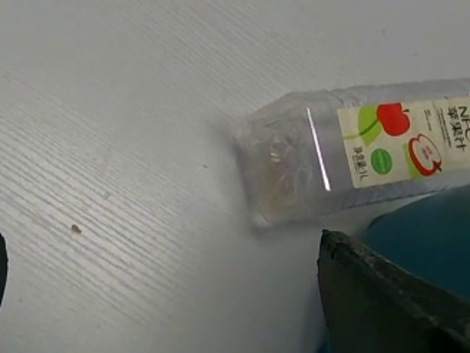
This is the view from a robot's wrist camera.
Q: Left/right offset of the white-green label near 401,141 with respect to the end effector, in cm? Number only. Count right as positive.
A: 14.6
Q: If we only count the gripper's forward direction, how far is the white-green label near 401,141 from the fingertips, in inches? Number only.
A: 6.5
